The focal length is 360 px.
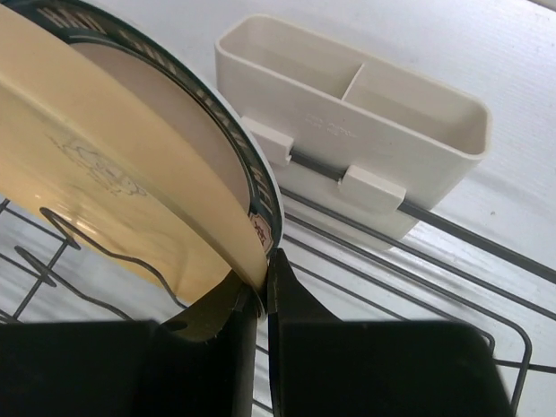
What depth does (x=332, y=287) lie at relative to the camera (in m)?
0.27

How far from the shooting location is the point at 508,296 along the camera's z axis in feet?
0.82

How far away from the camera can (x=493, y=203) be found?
26.2cm

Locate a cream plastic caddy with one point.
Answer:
[356,127]

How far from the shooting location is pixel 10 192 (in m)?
0.19

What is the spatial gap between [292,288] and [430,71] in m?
0.25

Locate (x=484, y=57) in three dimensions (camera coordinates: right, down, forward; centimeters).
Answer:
(16.0, -11.7, 27.3)

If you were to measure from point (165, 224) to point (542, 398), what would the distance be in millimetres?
284

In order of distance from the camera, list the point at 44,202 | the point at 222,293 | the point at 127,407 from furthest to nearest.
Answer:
the point at 44,202 → the point at 222,293 → the point at 127,407

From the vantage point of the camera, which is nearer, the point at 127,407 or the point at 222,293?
the point at 127,407

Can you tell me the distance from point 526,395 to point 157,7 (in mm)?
420

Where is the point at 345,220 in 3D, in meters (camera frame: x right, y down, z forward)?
(0.051, 0.009, 0.268)

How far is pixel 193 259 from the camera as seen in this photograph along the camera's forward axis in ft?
0.57

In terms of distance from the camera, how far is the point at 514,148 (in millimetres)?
264

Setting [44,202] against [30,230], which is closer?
[44,202]

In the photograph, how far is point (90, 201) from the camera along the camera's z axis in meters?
0.18

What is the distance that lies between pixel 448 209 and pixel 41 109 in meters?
0.26

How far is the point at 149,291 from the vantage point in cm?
28.1
